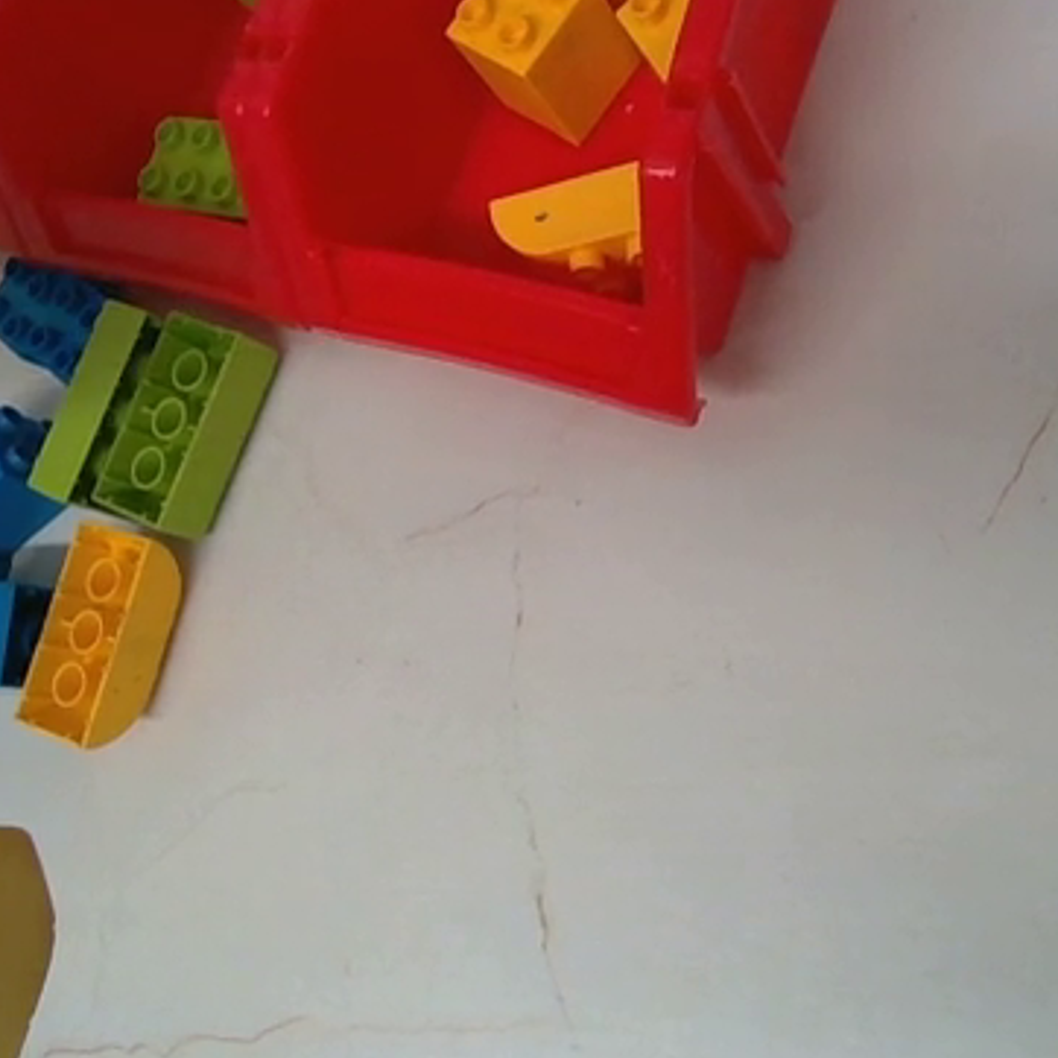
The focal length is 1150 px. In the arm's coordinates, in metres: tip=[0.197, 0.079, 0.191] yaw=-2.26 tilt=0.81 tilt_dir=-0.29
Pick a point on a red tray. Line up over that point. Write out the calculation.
Red tray: at (489, 305)
Where the gripper would land: (927, 828)
Gap right in the image ≈ -0.092 m
Gap up in the image ≈ 0.124 m
Image right, in the arm's axes = (cos(yaw), sin(yaw)) = (cos(-2.26), sin(-2.26)) = (-0.636, -0.772)
Image up, in the arm's axes = (-sin(yaw), cos(yaw)) = (0.772, -0.636)
Move = gap right × image right + gap up × image up = -0.092 × (-0.636, -0.772) + 0.124 × (0.772, -0.636) = (0.154, -0.008) m
Goal = tip + move = (0.197, 0.079) + (0.154, -0.008) = (0.351, 0.071) m
Distance to move = √(0.154² + (-0.008)²) = 0.154 m
Lined up already (within 0.02 m)? 0.154 ≥ 0.02, so no
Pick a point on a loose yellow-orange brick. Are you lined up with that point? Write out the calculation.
Loose yellow-orange brick: at (97, 632)
Where the gripper would land: (927, 828)
Gap right in the image ≈ -0.236 m
Gap up in the image ≈ 0.053 m
Image right, in the arm's axes = (cos(yaw), sin(yaw)) = (cos(-2.26), sin(-2.26)) = (-0.636, -0.772)
Image up, in the arm's axes = (-sin(yaw), cos(yaw)) = (0.772, -0.636)
Move = gap right × image right + gap up × image up = -0.236 × (-0.636, -0.772) + 0.053 × (0.772, -0.636) = (0.191, 0.148) m
Goal = tip + move = (0.197, 0.079) + (0.191, 0.148) = (0.388, 0.227) m
Distance to move = √(0.191² + 0.148²) = 0.242 m
Lined up (within 0.02 m)? 0.242 ≥ 0.02, so no
